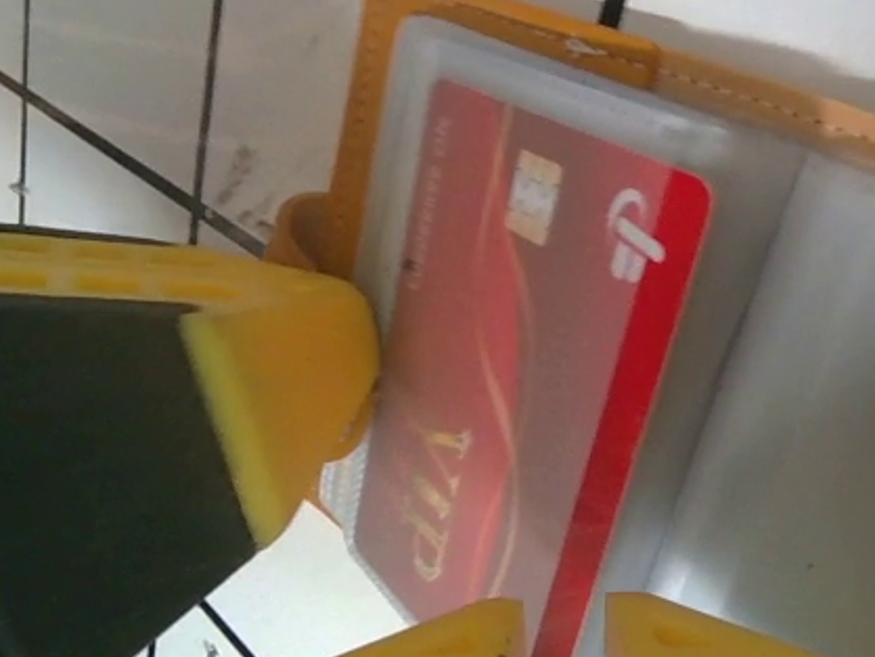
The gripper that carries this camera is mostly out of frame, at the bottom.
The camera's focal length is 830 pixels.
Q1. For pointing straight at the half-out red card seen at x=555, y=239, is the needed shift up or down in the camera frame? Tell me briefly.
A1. Camera frame says up.

